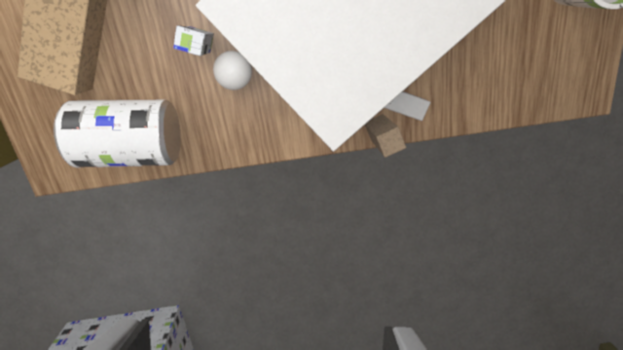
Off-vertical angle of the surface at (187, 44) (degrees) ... 90
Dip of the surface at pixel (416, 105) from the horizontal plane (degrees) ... 0
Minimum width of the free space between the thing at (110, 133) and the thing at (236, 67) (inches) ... 2
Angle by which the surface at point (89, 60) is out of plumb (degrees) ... 0
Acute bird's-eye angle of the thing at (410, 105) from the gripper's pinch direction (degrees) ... 17
